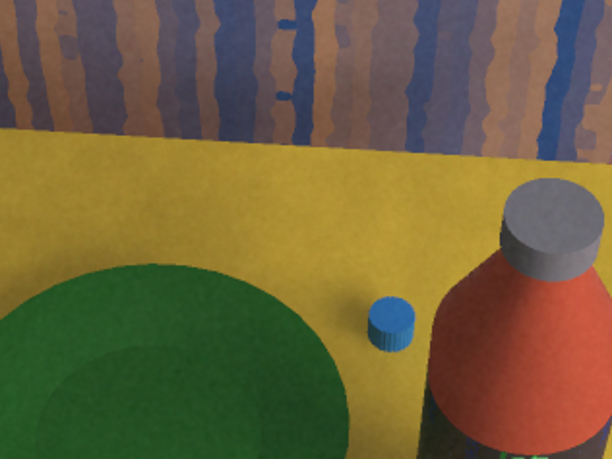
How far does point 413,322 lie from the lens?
72.9cm

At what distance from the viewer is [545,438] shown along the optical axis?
1.814 feet

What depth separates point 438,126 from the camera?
3.226ft

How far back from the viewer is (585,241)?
51.2cm

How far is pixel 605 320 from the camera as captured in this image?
544 millimetres

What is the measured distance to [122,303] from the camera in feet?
2.41
